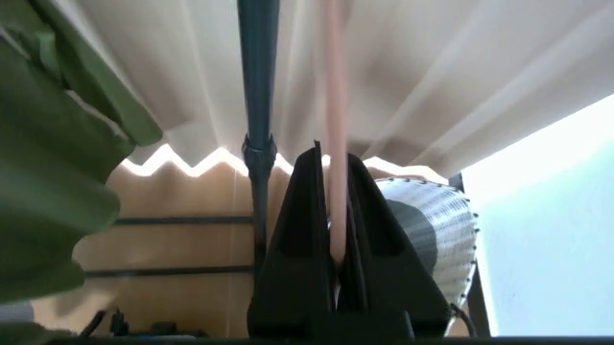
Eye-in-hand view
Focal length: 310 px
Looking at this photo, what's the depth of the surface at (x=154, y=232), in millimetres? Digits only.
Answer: 907
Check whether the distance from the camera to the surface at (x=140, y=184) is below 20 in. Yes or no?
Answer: No
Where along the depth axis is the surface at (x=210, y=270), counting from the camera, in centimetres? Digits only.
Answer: 90.3
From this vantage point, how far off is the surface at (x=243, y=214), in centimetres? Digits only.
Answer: 96.5
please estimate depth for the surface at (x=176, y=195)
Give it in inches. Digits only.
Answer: 37.4
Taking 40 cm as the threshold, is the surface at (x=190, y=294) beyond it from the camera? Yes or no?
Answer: Yes
